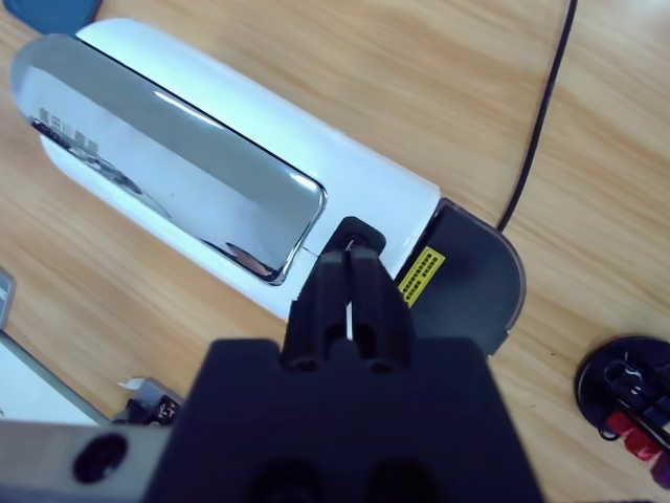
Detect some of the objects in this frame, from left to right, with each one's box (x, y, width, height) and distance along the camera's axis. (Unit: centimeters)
small gray box: [0, 268, 16, 62]; 44.3 cm
white laminator machine: [10, 19, 514, 334]; 12.9 cm

